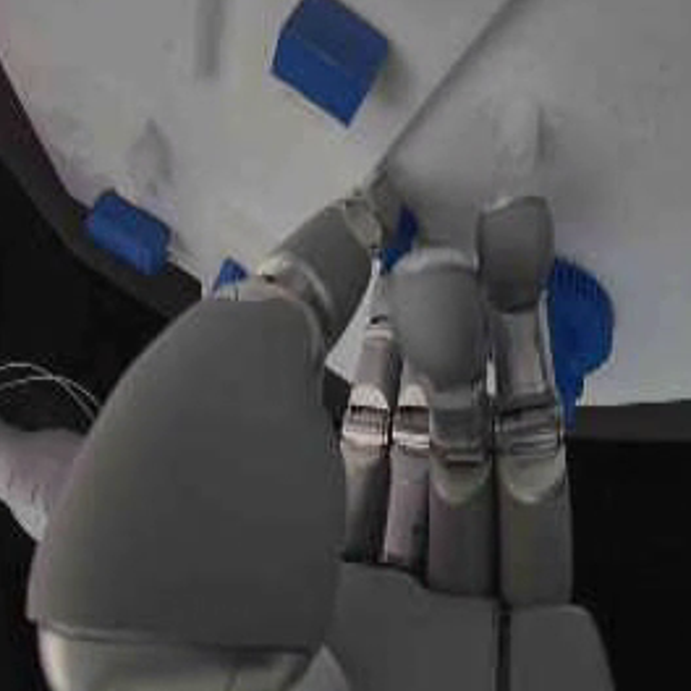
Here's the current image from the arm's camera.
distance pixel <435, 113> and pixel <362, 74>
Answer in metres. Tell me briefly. Approximately 0.033m.
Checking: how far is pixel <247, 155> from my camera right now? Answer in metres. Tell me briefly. The camera is 0.137m from pixel <247, 155>.
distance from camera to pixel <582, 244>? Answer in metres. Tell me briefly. Pixel <582, 244> sits about 0.099m away.
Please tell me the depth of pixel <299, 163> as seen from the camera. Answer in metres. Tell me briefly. I'd estimate 0.128m.
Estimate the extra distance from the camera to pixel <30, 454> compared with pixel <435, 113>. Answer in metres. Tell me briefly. Estimated 0.207m.
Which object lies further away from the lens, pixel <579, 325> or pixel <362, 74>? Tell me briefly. The more distant is pixel <579, 325>.
